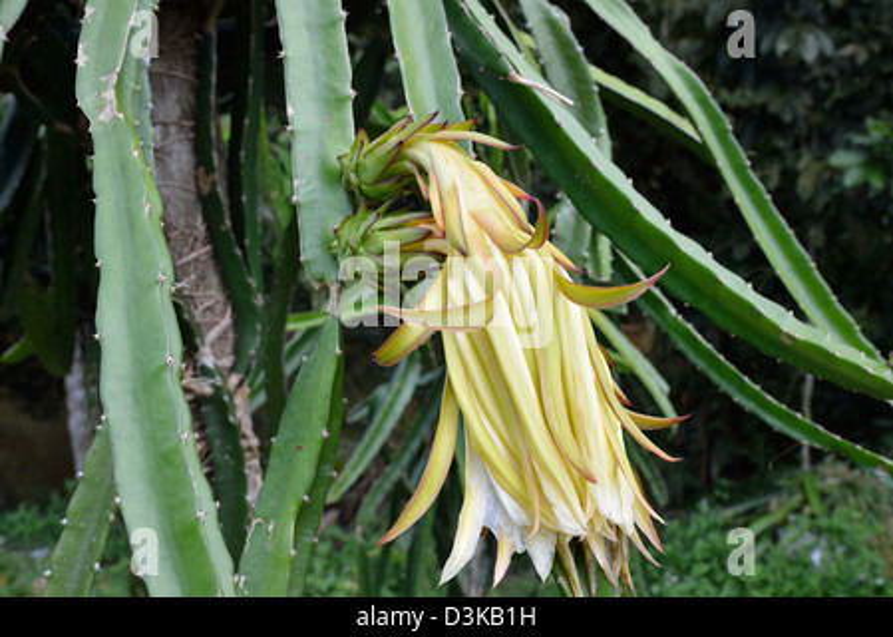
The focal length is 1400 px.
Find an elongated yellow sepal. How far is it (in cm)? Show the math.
Position in the image: (432, 466)
Endpoints: (386, 542), (448, 379)
Apparent size = √((448 − 386)² + (542 − 379)²) = 174 px
Actual size ≈ 8.0 cm
Distance from the camera = focal length × actual size ÷ apparent size = 1400 × 8.0 ÷ 174 = 64.4 cm
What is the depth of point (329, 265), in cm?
71.9
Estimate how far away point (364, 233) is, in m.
0.704
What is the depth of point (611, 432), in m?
0.667
